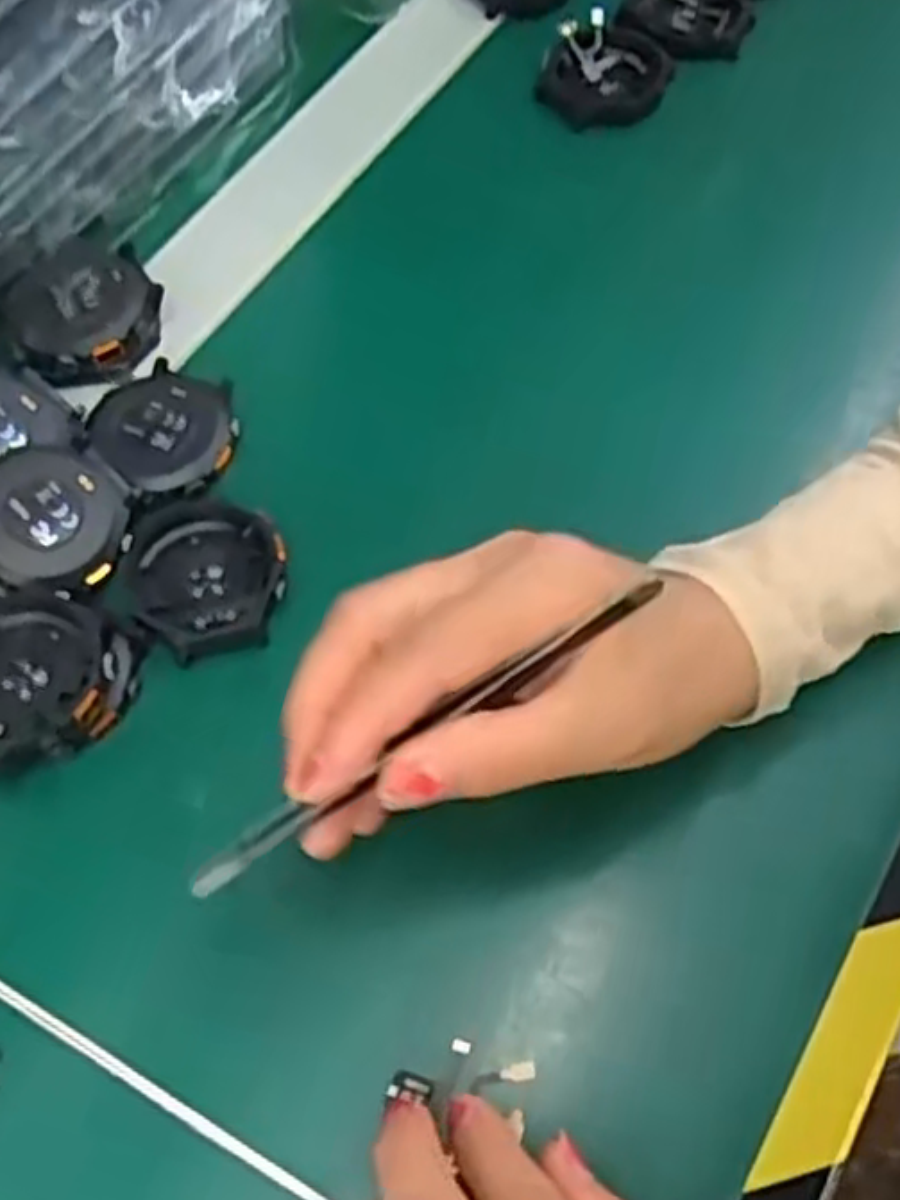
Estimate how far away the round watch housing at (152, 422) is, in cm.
38.5
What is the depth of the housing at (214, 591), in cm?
36.3
